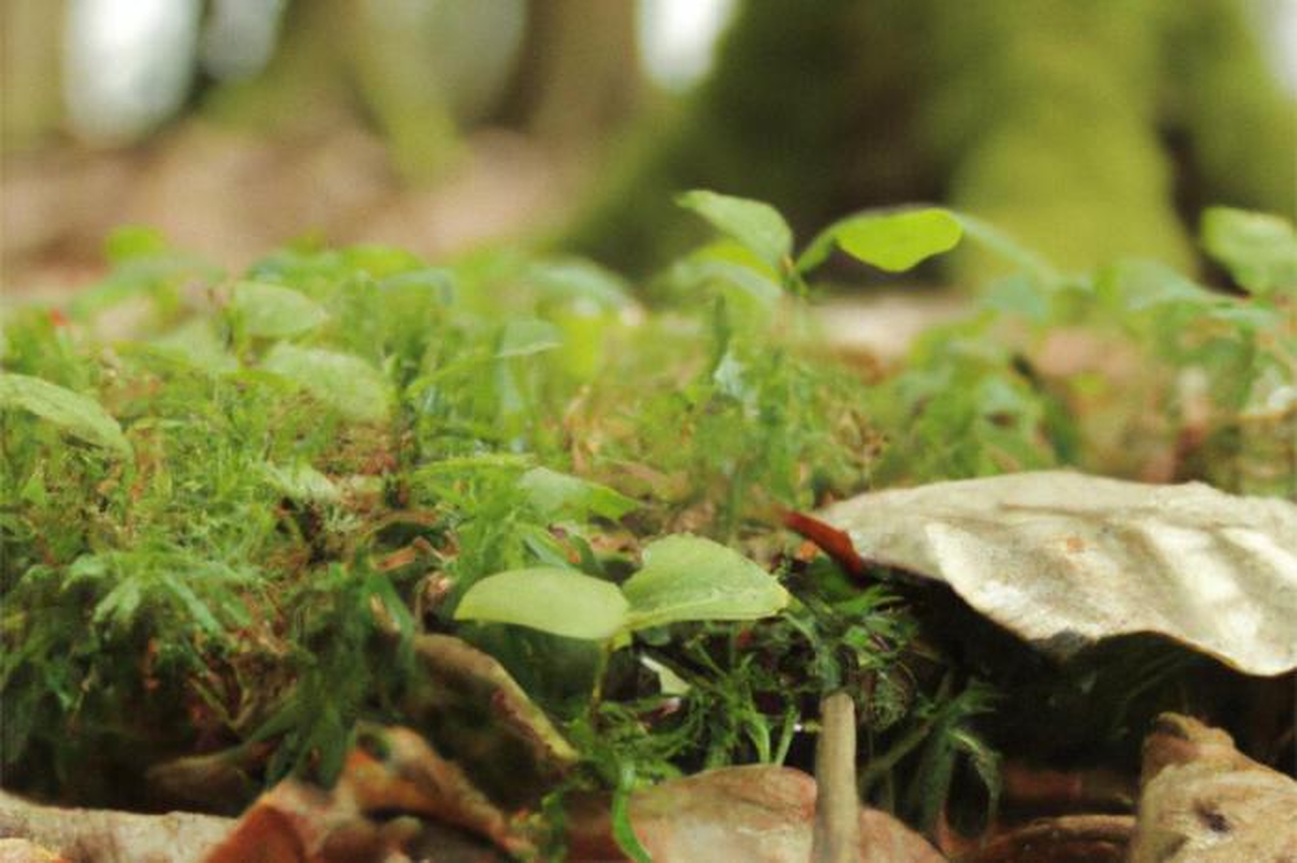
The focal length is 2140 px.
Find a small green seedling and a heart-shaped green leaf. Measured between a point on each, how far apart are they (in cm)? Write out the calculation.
Small green seedling: at (638, 600), depth: about 19.7 cm
Heart-shaped green leaf: at (547, 602), depth: about 18.8 cm
Gap across the image: about 0.8 cm
Depth gap = 19.7 - 18.8 = 0.9 cm
Distance = sqrt(gap across the image^2 + depth gap^2) = sqrt(0.8^2 + 0.9^2) = 1.2 cm
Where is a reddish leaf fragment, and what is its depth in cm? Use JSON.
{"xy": [829, 541], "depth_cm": 21.7}
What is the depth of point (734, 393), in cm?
24.3
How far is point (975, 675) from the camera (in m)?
0.214
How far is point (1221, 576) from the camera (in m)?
0.206
